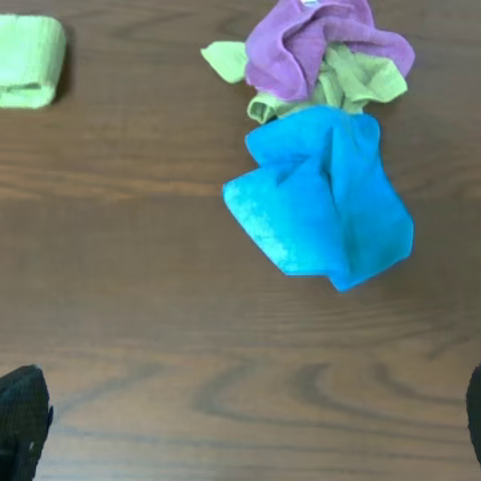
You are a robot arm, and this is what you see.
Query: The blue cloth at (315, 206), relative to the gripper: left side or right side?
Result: right
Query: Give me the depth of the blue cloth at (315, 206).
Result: approx. 16.5 inches
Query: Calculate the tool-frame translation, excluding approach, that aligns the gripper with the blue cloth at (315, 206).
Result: 2.4 inches right; 2.9 inches down
